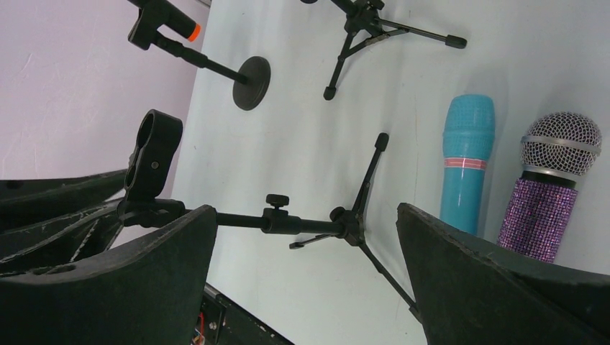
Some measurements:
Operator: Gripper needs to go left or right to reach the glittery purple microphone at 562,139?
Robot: right
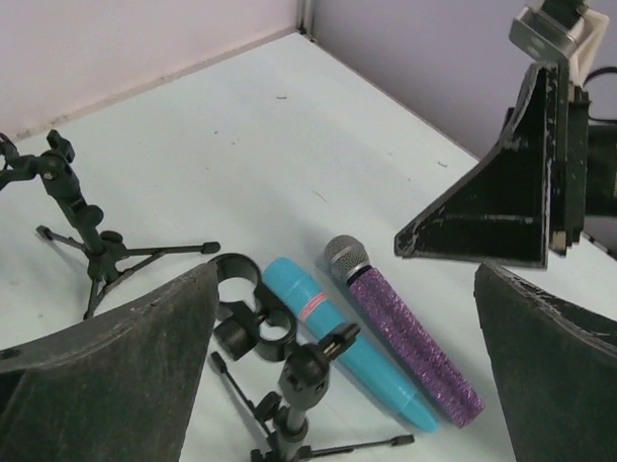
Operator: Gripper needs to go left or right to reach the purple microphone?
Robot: right
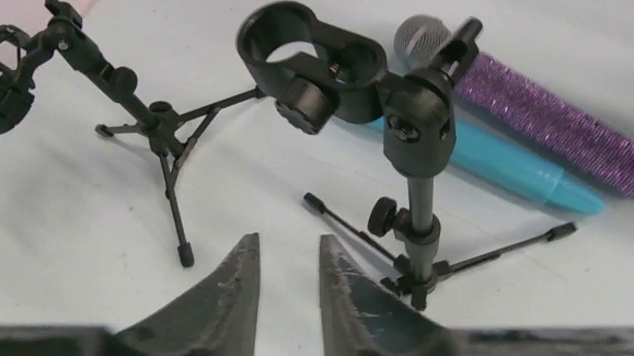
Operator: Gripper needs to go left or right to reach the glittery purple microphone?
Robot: right
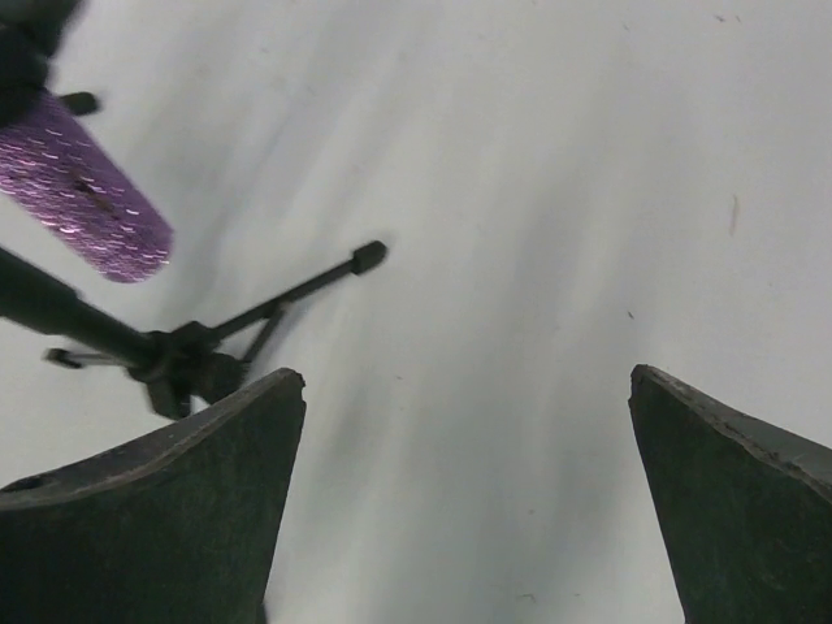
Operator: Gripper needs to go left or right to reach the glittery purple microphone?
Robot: left
